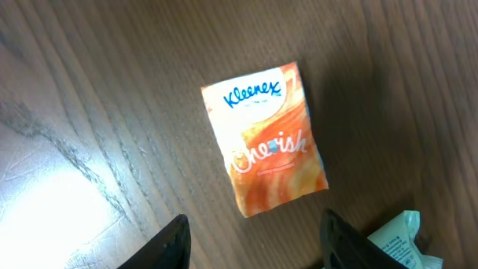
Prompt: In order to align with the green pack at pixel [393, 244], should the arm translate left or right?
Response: Right.

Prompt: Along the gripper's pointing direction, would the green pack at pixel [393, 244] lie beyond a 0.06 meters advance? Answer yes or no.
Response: No.

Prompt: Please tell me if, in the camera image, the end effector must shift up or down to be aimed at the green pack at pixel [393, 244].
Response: Down.

